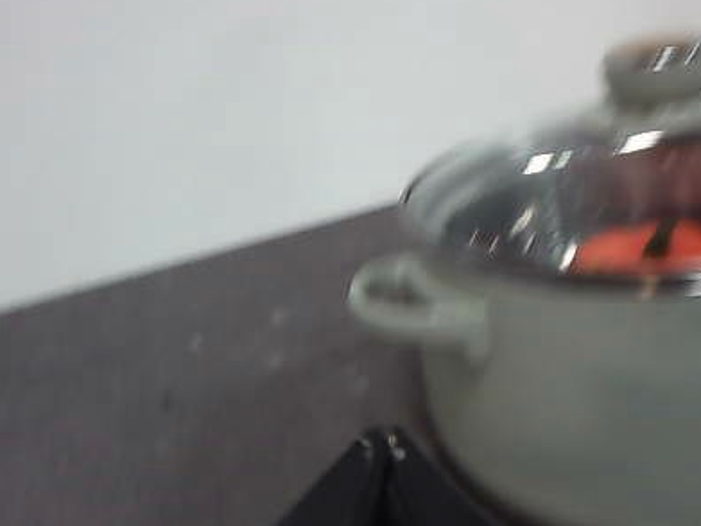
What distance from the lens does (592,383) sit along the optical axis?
284 millimetres

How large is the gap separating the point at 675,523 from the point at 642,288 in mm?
93

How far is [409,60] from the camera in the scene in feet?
2.711

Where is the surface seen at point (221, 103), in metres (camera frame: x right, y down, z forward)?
(-0.121, -0.150, 0.780)

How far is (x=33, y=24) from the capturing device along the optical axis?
2.332 ft

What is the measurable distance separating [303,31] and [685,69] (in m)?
0.515

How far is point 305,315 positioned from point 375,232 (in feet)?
0.551

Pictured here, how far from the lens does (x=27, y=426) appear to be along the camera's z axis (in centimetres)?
55.2

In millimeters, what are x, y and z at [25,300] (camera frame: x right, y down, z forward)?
(-304, 36, 780)

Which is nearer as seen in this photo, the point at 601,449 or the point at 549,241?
the point at 601,449

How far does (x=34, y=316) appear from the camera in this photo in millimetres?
739

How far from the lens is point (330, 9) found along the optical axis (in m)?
0.784

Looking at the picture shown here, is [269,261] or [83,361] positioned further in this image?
[269,261]

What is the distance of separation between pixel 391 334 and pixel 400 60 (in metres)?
0.560

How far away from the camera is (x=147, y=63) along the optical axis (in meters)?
0.748

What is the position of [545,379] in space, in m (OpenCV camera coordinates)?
(0.072, 0.043, 0.296)

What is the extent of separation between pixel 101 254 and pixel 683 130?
0.594 m

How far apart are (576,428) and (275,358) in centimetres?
31.0

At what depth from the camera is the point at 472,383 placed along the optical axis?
0.328m

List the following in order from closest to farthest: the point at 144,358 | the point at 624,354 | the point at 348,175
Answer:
the point at 624,354, the point at 144,358, the point at 348,175

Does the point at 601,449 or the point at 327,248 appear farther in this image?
the point at 327,248

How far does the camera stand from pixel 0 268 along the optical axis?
761mm

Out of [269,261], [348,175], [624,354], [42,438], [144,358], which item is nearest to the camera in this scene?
[624,354]
